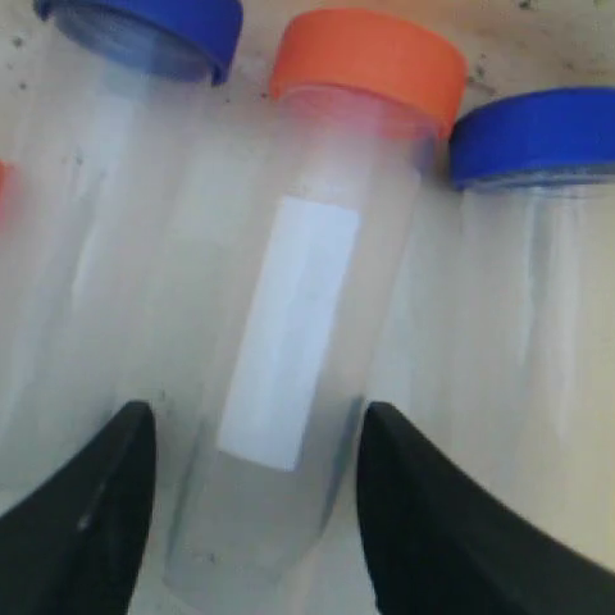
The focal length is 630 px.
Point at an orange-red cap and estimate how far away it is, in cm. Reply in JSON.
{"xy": [373, 51], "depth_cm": 10.1}
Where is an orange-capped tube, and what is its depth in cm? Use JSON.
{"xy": [347, 114], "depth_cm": 11.3}
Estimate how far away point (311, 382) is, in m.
0.114
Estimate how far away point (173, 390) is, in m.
0.127
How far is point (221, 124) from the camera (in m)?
0.128
